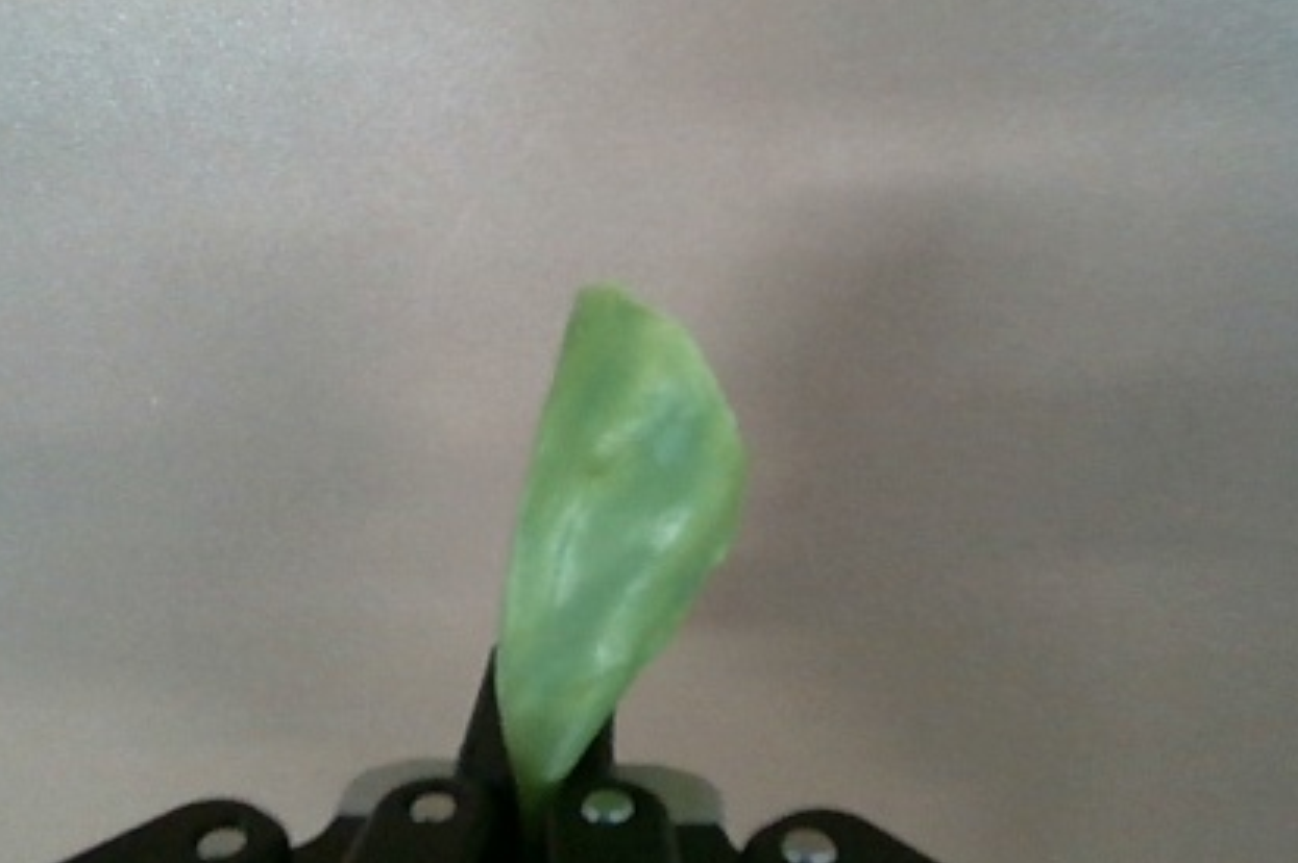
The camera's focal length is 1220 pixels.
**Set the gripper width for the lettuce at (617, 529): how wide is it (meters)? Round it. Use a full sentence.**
To fit around the lettuce at (617, 529), the fingers should spread 0.02 m.

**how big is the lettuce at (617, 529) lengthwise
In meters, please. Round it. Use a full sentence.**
The span of the lettuce at (617, 529) along its longest direction is 0.05 m.

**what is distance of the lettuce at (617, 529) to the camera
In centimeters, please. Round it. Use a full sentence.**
The lettuce at (617, 529) sits 14 cm from the camera.

